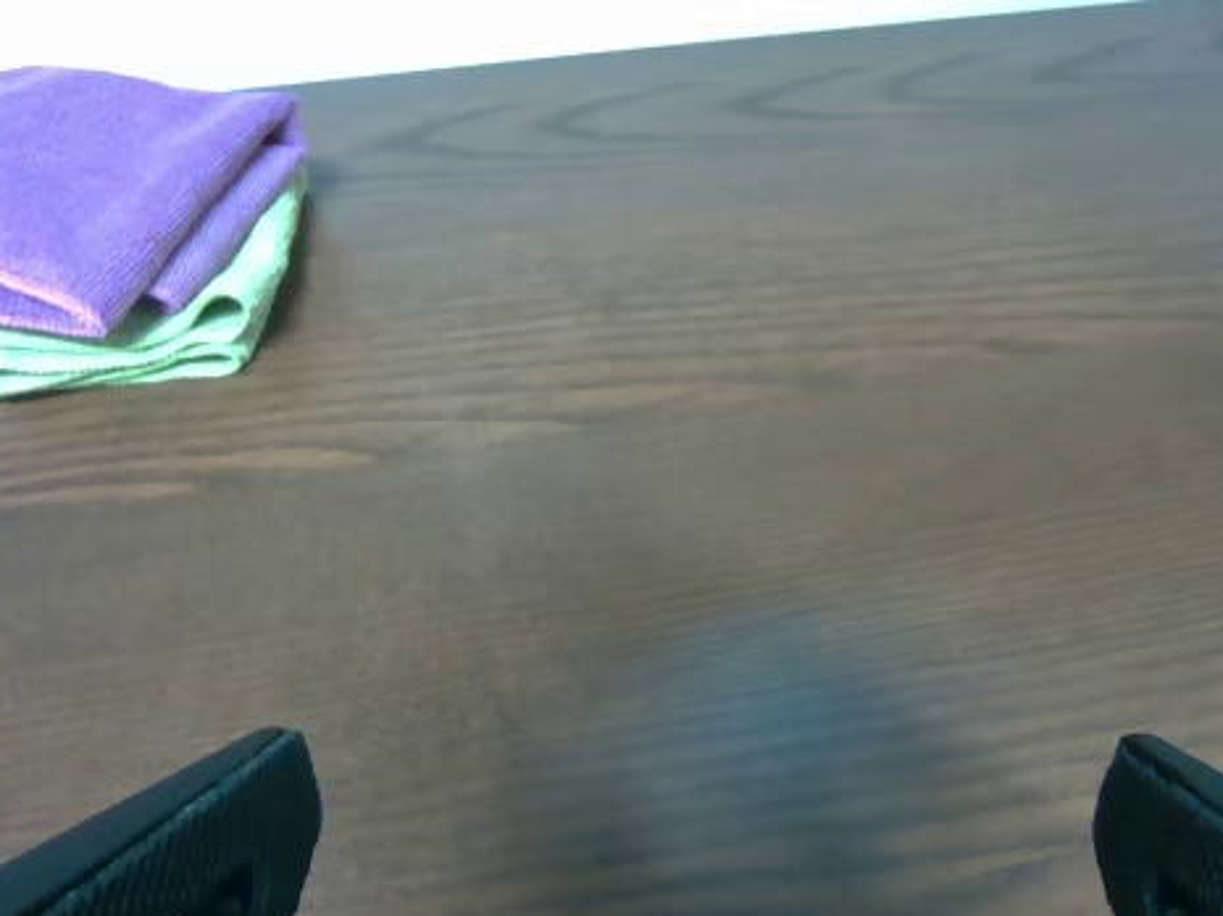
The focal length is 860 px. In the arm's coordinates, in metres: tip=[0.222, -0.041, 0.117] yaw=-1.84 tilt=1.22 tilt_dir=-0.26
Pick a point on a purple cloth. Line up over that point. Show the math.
Purple cloth: at (90, 185)
Going straight down, the gripper lands: below the picture
Gap right in the picture ≈ -0.242 m
Gap up in the picture ≈ 0.269 m
Picture right, in the arm's axes = (cos(yaw), sin(yaw)) = (cos(-1.84), sin(-1.84)) = (-0.266, -0.964)
Picture up, in the arm's axes = (-sin(yaw), cos(yaw)) = (0.964, -0.266)
Move = gap right × picture right + gap up × picture up = -0.242 × (-0.266, -0.964) + 0.269 × (0.964, -0.266) = (0.324, 0.162) m
Target = tip + move = (0.222, -0.041) + (0.324, 0.162) = (0.546, 0.121) m
Distance to move = √(0.324² + 0.162²) = 0.362 m
Lined up before moving (within 0.02 m)? 0.362 ≥ 0.02, so no
